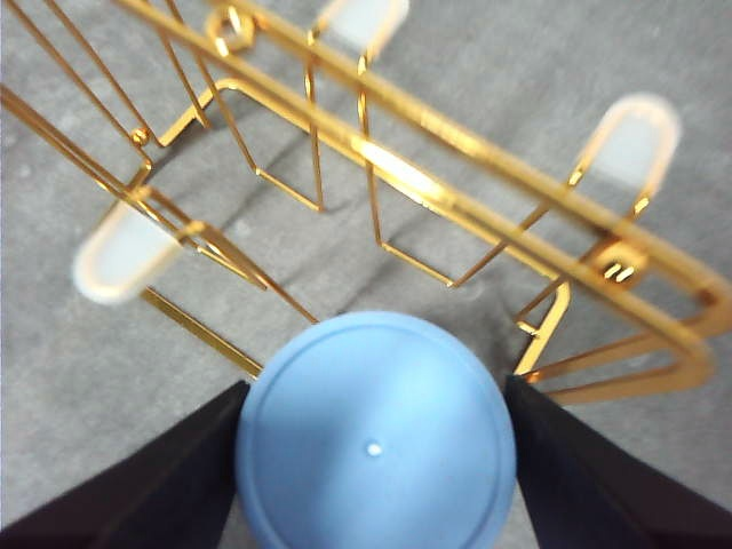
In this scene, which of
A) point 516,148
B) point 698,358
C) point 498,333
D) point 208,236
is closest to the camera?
point 698,358

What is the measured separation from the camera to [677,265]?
0.09m

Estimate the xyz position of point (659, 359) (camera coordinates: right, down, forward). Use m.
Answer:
(0.138, 0.042, 0.252)

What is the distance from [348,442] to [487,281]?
17.7 centimetres

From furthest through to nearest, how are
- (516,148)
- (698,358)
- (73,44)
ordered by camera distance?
(73,44) → (516,148) → (698,358)

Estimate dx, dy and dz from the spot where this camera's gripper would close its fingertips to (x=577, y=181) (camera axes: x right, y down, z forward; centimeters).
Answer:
(5.0, -5.3, 0.7)

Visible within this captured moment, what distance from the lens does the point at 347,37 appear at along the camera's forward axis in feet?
0.47

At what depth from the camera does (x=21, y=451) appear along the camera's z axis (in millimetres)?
252

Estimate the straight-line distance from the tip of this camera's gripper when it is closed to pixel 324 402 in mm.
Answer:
22

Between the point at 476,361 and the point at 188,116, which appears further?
the point at 188,116

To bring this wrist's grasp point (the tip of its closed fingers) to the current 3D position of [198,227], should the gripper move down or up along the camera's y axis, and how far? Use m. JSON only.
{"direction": "up", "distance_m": 0.041}

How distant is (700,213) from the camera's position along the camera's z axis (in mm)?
270

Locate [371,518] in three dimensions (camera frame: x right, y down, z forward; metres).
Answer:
(-0.001, 0.047, 0.099)

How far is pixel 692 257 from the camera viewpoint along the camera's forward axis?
0.867 ft

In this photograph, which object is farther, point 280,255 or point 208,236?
point 280,255

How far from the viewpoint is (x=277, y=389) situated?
0.10 metres

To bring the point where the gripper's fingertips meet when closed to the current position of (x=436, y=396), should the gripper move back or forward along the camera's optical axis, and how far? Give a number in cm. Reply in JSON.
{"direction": "back", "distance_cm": 1.9}

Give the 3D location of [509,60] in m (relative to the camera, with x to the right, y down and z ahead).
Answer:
(0.077, -0.122, 0.298)

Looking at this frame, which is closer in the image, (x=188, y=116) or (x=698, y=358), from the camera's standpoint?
(x=698, y=358)

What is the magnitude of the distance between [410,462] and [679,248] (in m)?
0.23

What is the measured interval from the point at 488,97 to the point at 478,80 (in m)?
0.01

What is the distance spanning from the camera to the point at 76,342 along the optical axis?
265mm

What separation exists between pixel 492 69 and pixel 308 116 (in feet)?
0.74

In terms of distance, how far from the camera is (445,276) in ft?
0.87

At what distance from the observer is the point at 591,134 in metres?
0.28

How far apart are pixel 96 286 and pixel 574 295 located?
0.22 m
